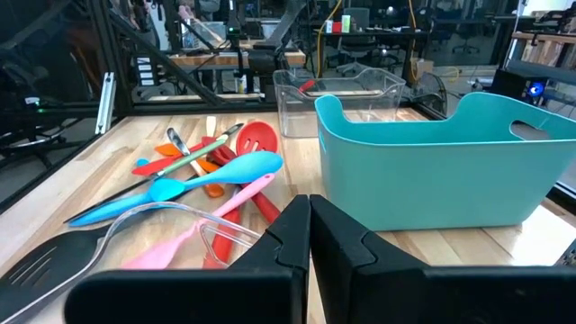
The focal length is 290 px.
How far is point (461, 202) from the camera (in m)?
0.31
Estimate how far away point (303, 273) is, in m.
0.06
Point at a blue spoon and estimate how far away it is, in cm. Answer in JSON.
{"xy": [250, 166], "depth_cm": 39.7}
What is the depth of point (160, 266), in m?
0.29
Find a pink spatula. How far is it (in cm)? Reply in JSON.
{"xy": [155, 259], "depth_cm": 29.2}
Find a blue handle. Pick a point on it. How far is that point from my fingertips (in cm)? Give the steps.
Where the fingertips would meet: at (314, 211), depth ≈ 10.9 cm
Blue handle: at (109, 211), depth ≈ 34.5 cm
Forward = object depth - fingertip depth = 34.5 - 10.9 = 23.6 cm
Right of the fingertips ≈ -22.0 cm
Down from the fingertips ≈ 4.0 cm
Straight-line distance = √(forward² + right² + down²) = √(23.6² + (-22.0)² + 4.0²) = 32.5 cm
